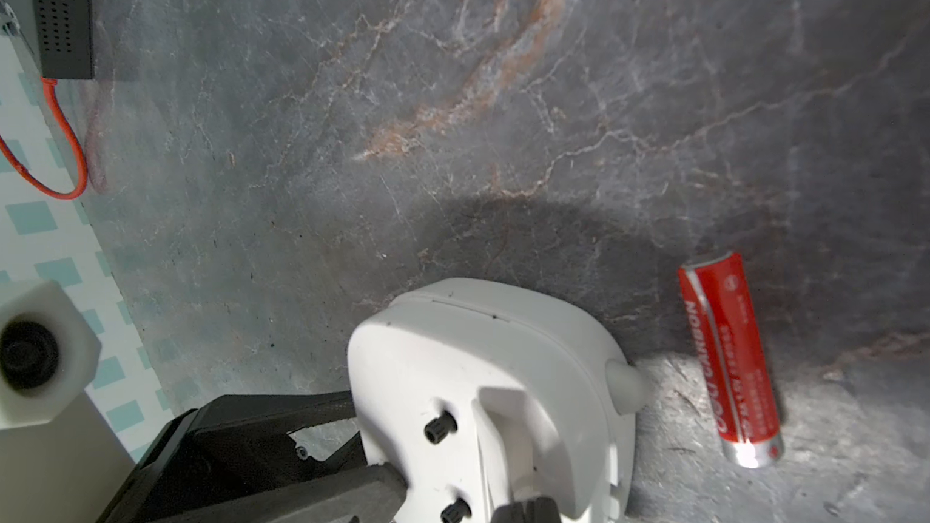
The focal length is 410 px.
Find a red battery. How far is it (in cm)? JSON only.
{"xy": [716, 294], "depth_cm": 8.9}
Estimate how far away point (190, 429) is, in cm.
16.1
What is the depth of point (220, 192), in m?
0.236
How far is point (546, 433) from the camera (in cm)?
9.9
